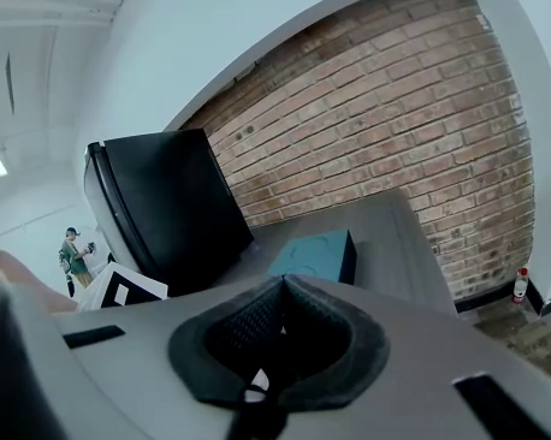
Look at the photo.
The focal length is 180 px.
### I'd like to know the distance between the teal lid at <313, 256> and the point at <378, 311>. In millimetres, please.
That's roughly 274 mm.

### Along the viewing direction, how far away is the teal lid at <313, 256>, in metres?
Maybe 0.339 m.

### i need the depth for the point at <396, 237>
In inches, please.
Estimated at 14.3 in.

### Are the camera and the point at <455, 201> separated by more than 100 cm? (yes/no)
no

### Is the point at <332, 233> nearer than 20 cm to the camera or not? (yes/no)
no

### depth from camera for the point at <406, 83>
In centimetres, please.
Somewhere near 39.7 cm.

